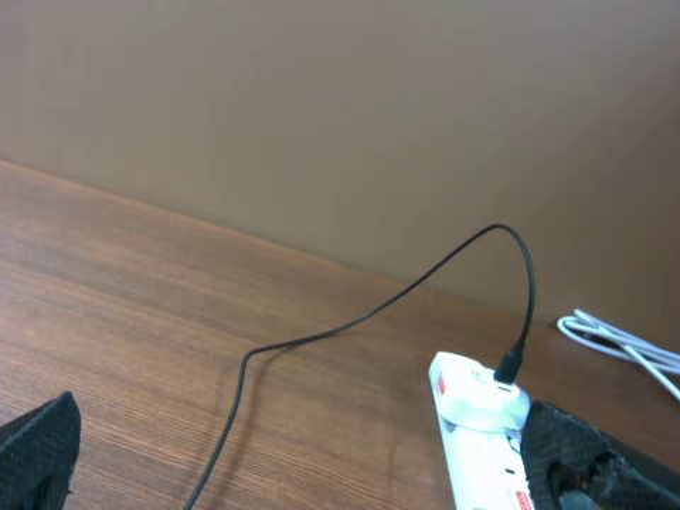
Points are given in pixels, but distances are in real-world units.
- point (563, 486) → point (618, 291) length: 25 in.
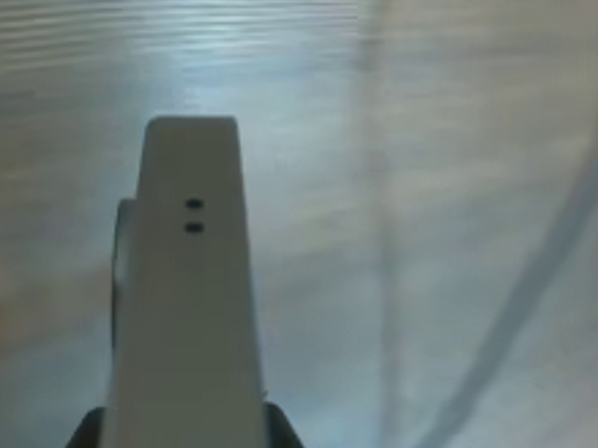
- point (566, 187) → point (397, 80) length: 5 in.
